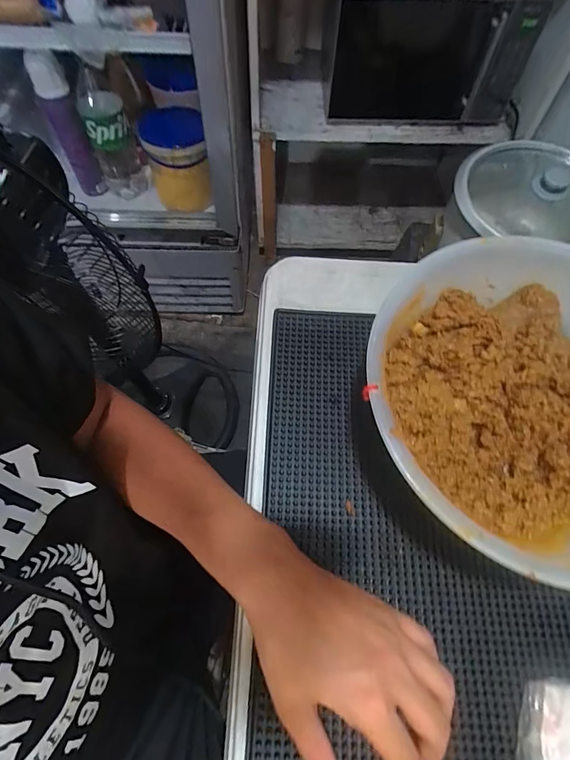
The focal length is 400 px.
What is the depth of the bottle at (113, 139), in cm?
91.5
